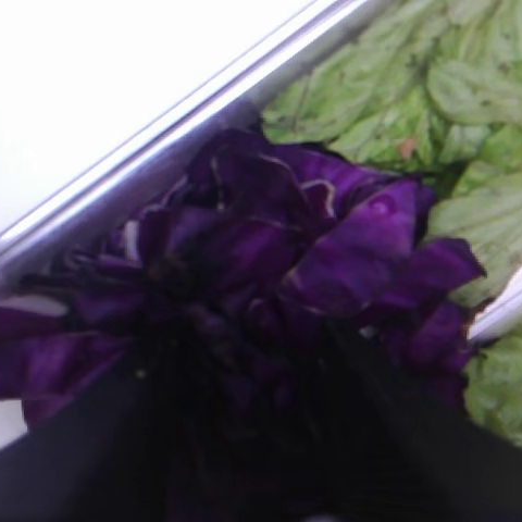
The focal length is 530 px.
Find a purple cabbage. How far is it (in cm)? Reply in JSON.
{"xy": [278, 239], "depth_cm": 11.9}
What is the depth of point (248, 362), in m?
0.118
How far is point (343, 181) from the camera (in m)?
0.125
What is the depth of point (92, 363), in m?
0.121
